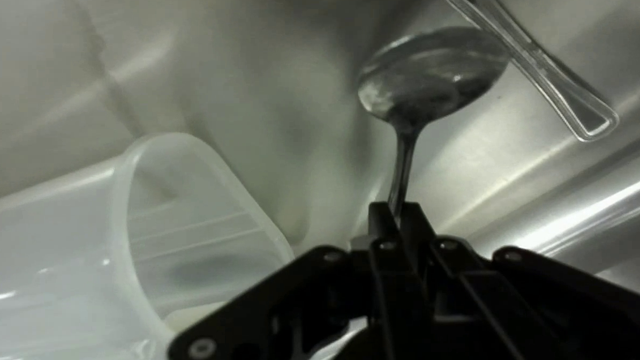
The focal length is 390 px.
depth order pixel (x=22, y=136) vs pixel (x=582, y=246) - farther ... Pixel (x=582, y=246).
pixel (x=385, y=329) distance to camera ... 82 mm.
nearer of pixel (x=375, y=219) and pixel (x=622, y=173) ... Pixel (x=375, y=219).
